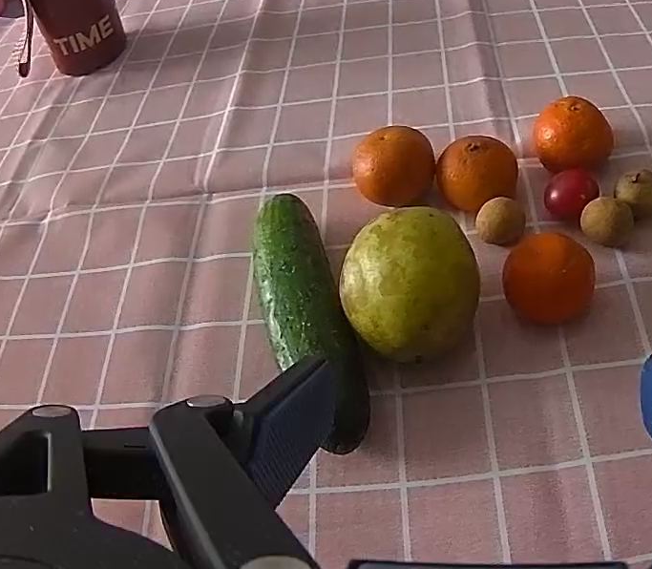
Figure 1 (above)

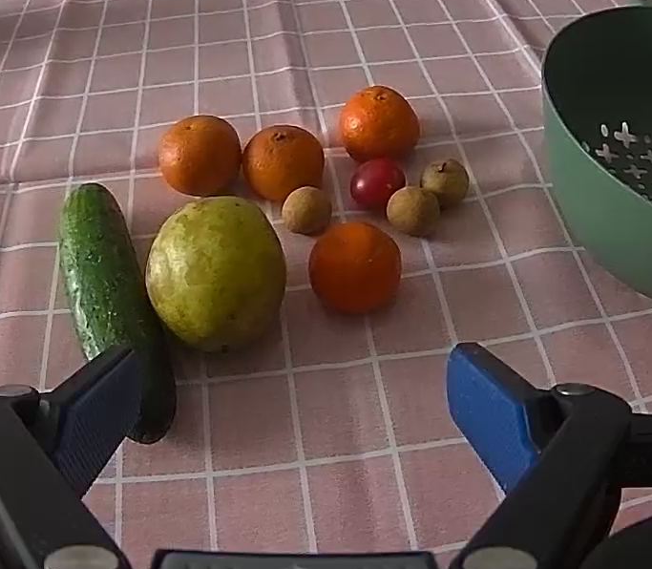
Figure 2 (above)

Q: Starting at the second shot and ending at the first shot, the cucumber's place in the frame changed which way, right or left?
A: right
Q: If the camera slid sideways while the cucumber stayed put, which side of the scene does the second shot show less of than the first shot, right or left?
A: left
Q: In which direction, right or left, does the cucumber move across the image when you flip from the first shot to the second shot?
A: left
